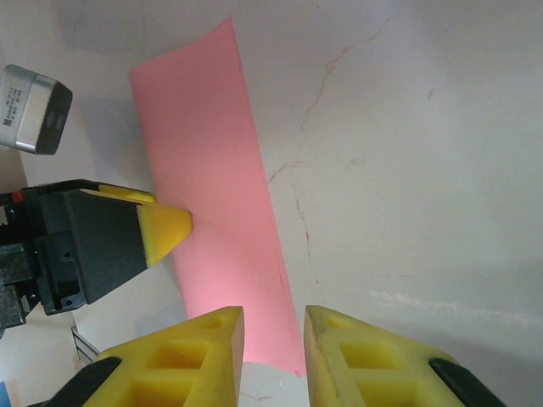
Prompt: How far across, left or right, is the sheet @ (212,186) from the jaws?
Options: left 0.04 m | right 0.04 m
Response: left 0.04 m

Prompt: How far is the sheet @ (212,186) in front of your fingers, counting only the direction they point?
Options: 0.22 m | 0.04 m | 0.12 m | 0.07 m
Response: 0.12 m

